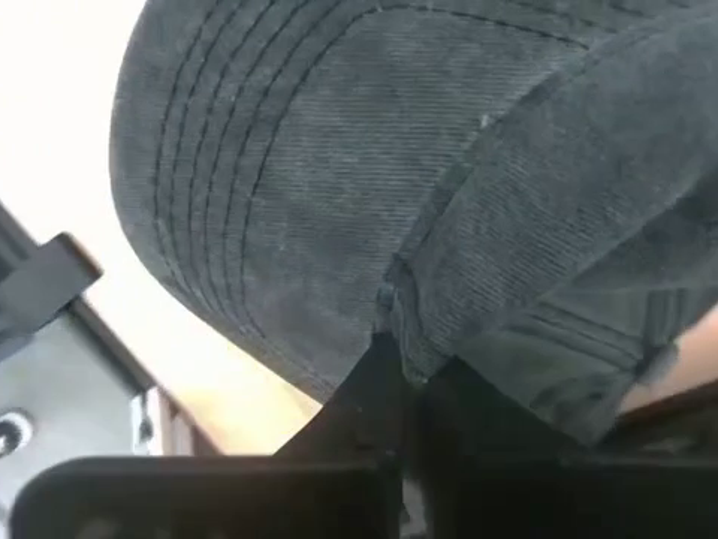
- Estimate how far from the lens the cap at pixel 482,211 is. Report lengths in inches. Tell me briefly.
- About 3.6 in from the camera.
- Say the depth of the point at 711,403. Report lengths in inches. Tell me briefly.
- Roughly 8.4 in.
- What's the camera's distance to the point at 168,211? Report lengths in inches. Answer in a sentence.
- The point at 168,211 sits about 4.8 in away.
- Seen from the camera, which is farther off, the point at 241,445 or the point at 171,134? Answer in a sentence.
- That would be the point at 241,445.
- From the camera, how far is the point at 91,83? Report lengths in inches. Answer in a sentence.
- It's about 8.0 in away.
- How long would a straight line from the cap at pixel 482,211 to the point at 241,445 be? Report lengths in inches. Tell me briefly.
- About 9.7 in apart.
